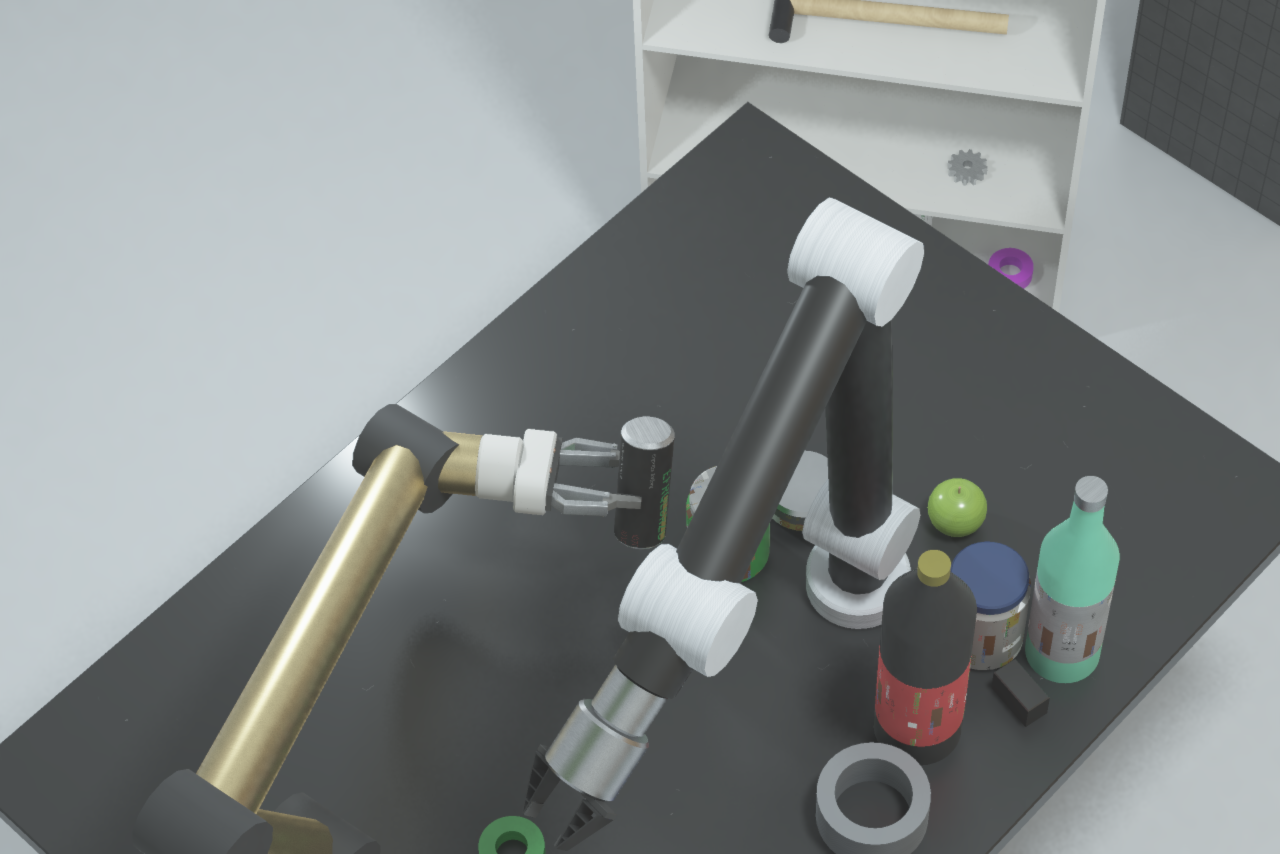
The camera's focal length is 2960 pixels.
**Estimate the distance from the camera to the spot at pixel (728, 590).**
Roughly 248 centimeters.

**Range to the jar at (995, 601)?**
Roughly 291 centimeters.

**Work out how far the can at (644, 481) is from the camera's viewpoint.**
Roughly 295 centimeters.

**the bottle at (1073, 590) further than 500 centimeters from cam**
No.

